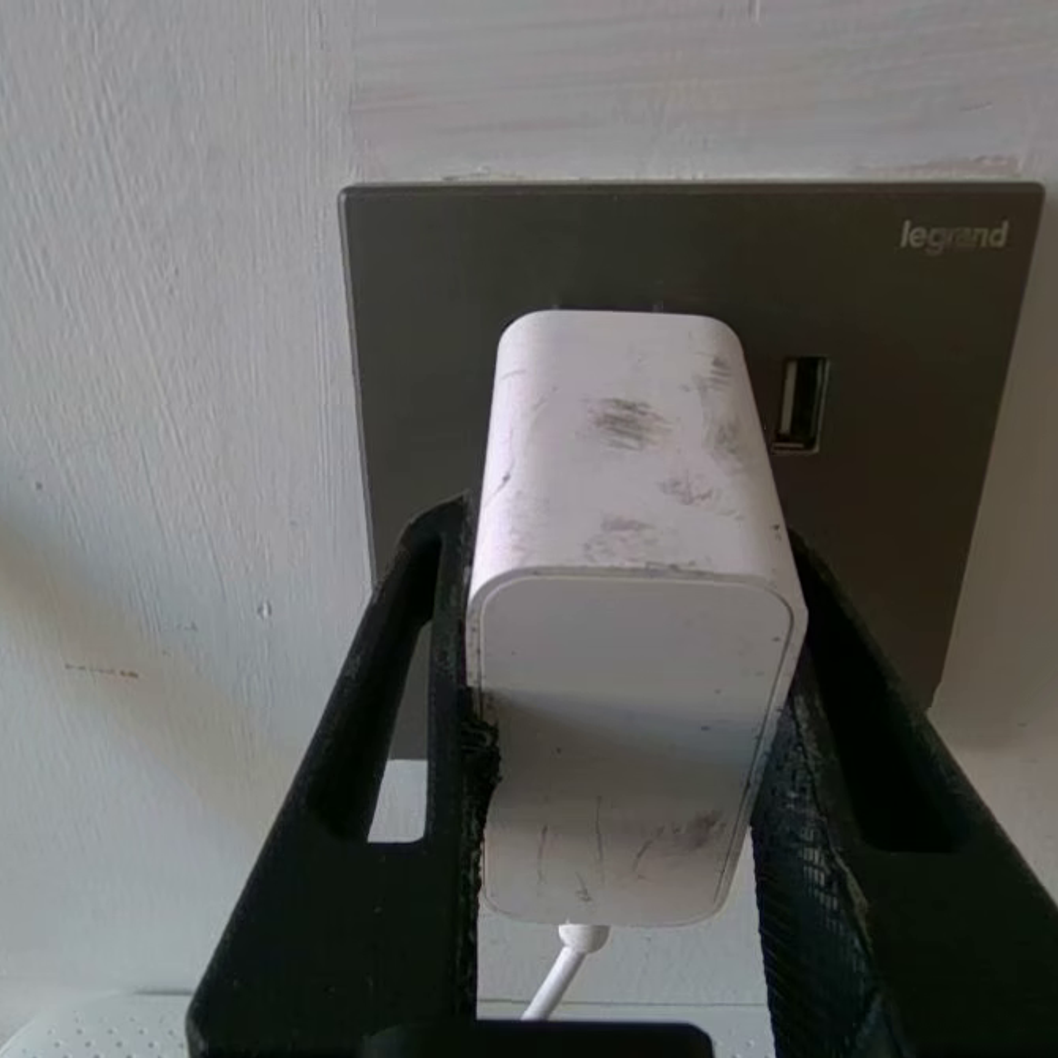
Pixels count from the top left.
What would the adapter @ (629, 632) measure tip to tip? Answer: roughly 69mm
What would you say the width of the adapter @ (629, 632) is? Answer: roughly 29mm
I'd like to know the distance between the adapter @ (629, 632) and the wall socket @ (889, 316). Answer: roughly 64mm
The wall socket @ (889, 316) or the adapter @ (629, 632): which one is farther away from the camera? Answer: the wall socket
